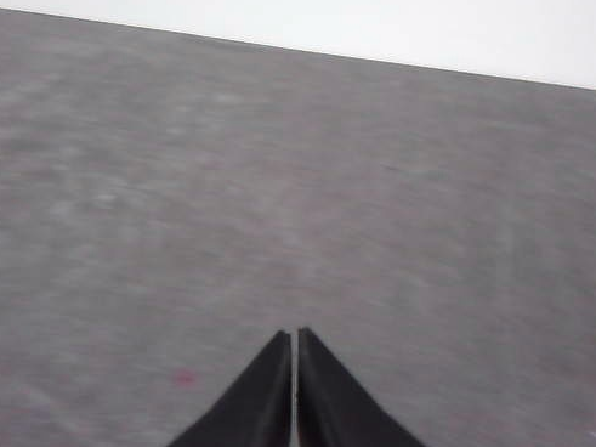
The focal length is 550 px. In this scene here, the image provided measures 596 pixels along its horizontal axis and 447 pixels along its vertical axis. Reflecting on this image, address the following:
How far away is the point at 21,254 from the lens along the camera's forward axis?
314 millimetres

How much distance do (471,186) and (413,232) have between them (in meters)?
0.092

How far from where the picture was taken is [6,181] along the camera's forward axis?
1.232ft

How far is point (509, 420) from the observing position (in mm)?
253

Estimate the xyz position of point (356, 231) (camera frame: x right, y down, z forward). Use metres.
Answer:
(0.039, 0.005, 0.368)

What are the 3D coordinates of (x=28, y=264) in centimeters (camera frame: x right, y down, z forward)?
(-15.1, 2.3, 30.8)

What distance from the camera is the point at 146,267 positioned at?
316mm

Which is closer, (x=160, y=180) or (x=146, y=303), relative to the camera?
(x=146, y=303)

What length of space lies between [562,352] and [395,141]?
9.90 inches

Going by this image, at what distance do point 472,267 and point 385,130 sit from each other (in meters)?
0.200

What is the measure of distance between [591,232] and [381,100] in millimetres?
256

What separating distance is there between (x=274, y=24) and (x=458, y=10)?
219 mm

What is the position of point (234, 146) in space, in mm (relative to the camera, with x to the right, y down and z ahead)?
(-52, -64, 454)

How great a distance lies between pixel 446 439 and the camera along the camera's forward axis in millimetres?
242

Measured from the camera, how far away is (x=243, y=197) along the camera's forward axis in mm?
389

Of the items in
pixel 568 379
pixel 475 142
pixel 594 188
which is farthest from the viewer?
pixel 475 142

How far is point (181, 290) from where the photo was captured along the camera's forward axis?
302 mm

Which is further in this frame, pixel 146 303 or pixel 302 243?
pixel 302 243

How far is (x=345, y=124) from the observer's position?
514mm

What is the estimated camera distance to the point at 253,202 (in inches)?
15.19

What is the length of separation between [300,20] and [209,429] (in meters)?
0.655

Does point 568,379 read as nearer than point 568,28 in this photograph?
Yes

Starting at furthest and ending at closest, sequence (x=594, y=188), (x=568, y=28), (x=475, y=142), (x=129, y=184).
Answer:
(x=568, y=28) → (x=475, y=142) → (x=594, y=188) → (x=129, y=184)
